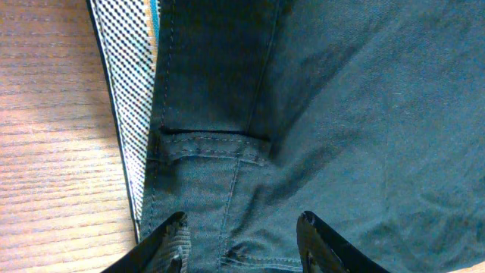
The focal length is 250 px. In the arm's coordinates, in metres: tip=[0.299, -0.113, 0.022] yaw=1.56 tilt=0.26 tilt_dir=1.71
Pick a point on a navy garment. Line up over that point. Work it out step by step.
Navy garment: at (319, 106)
Going straight down, the gripper lands at: (226, 178)
Error right in the picture ≈ 0.048 m
Error up in the picture ≈ 0.035 m
Picture right, in the arm's axes = (cos(yaw), sin(yaw)) = (cos(1.56), sin(1.56)) = (0.011, 1.000)
Picture up, in the arm's axes = (-sin(yaw), cos(yaw)) = (-1.000, 0.011)
Move = error right × picture right + error up × picture up = 0.048 × (0.011, 1.000) + 0.035 × (-1.000, 0.011) = (-0.034, 0.048) m
Target = tip + move = (0.299, -0.113) + (-0.034, 0.048) = (0.265, -0.065) m
Length of the move = √((-0.034)² + 0.048²) = 0.059 m
Lined up before the move (within 0.02 m)? 0.059 ≥ 0.02, so no
